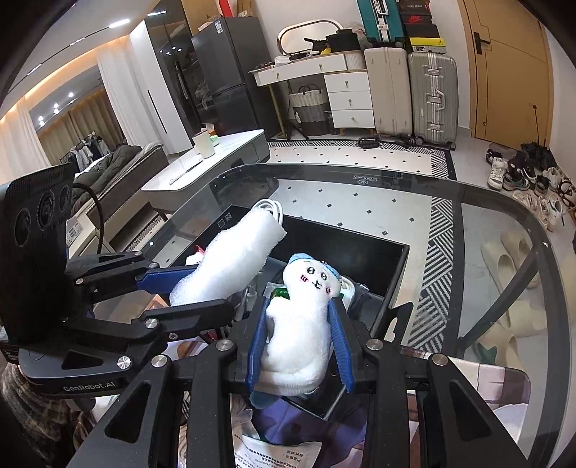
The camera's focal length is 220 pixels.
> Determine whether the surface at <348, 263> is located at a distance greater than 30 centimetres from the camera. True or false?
False
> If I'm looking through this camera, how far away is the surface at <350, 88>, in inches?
From the viewpoint of this photo, the surface at <350, 88> is 50.7 inches away.
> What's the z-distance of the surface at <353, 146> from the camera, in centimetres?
The surface at <353, 146> lies at roughly 147.8 centimetres from the camera.
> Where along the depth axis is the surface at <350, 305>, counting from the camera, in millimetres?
The range from the camera to the surface at <350, 305> is 177 millimetres.
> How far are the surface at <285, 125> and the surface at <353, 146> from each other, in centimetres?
The distance of the surface at <285, 125> from the surface at <353, 146> is about 90.7 centimetres.
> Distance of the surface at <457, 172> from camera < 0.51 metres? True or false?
False
